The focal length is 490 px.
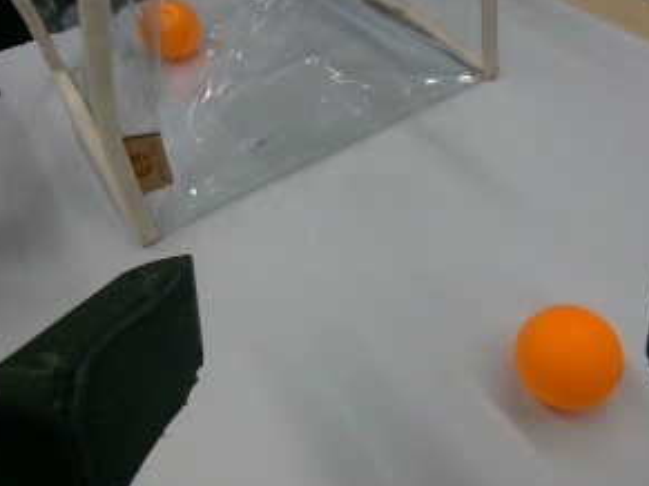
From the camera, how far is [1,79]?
394 mm

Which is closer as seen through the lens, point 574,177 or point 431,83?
point 574,177

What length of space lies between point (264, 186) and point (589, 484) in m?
0.216

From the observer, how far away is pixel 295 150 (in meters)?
0.303

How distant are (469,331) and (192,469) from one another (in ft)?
0.417

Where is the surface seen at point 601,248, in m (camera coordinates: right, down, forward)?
(0.137, 0.003, 0.226)

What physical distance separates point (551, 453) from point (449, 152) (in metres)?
0.172

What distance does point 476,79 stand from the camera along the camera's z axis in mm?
319

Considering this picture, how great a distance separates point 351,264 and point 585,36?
0.256 metres

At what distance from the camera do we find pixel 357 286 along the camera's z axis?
23.6 centimetres

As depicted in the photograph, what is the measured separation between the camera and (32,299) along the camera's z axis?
26.3 centimetres

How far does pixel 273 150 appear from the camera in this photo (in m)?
0.306

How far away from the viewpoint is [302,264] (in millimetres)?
249

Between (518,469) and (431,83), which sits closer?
(518,469)

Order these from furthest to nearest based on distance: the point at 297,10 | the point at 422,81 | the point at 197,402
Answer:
1. the point at 297,10
2. the point at 422,81
3. the point at 197,402

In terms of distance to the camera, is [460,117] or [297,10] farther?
[297,10]

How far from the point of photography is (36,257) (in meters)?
0.280

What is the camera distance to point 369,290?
0.765 ft

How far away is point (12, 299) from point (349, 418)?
0.185 meters

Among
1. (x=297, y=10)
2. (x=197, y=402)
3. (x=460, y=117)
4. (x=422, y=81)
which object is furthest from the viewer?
(x=297, y=10)

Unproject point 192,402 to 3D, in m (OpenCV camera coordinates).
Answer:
(-0.055, 0.068, 0.214)

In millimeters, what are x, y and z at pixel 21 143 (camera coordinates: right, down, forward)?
(-197, -65, 343)

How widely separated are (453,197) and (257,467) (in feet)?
0.536
